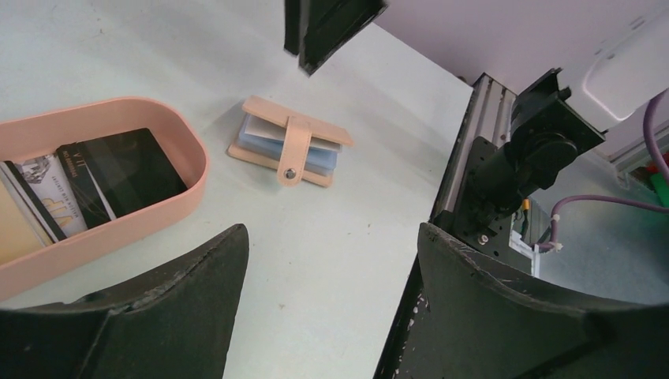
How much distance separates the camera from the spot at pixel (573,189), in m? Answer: Roughly 0.514 meters
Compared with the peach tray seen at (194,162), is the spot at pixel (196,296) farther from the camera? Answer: No
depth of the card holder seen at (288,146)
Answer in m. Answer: Roughly 0.289 meters
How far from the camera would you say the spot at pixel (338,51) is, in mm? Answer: Roughly 493 millimeters
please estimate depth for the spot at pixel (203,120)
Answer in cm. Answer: Roughly 33.2 centimeters
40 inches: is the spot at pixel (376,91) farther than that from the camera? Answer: No
